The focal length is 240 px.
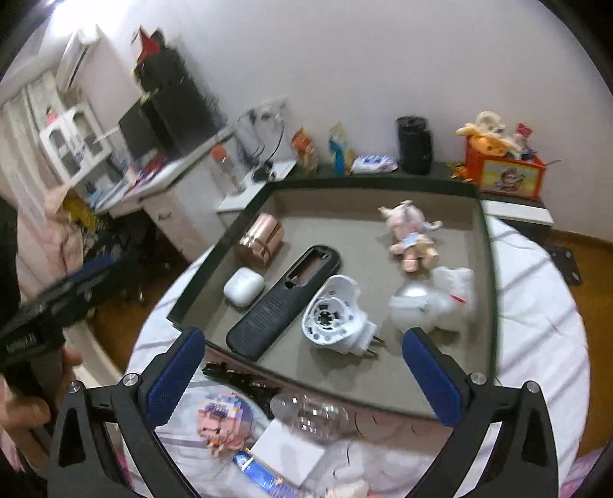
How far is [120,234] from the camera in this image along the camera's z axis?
1.264 meters

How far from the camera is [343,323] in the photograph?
17.1 cm

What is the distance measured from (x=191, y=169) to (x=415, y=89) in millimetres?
1016

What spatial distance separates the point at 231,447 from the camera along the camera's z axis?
0.472 feet

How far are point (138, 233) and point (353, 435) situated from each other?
178.0 cm

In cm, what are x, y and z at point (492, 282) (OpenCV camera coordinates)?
(14.2, 1.5, 13.4)

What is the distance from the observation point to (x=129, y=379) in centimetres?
6.0

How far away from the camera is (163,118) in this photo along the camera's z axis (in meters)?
0.768

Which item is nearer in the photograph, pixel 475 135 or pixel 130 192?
pixel 475 135

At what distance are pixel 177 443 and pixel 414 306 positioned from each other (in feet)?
0.849

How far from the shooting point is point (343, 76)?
74.0cm

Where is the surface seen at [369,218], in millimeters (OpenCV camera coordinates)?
(85, -55, 289)

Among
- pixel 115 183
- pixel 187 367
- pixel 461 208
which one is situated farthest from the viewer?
pixel 115 183

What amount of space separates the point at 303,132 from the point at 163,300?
95.1 cm

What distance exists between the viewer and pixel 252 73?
2.723ft

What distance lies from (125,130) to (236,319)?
1686mm

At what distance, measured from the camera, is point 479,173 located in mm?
629

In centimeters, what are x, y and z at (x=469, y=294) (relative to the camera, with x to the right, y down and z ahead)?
(12.6, 2.4, 14.4)

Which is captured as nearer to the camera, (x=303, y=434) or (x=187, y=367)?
(x=187, y=367)

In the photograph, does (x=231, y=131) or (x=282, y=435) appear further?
(x=231, y=131)

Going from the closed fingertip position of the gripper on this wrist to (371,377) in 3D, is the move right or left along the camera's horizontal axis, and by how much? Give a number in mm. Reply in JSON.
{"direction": "right", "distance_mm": 55}

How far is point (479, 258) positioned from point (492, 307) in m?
0.068

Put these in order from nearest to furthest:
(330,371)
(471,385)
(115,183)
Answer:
(471,385) < (330,371) < (115,183)

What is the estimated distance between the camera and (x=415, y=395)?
0.146 metres

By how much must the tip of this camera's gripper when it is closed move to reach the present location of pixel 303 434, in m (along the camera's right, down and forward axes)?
(0.000, 0.093, 0.013)

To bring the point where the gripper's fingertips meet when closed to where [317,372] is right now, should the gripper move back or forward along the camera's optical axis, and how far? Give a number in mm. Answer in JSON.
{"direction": "forward", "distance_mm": 57}

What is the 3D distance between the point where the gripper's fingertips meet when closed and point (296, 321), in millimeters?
100
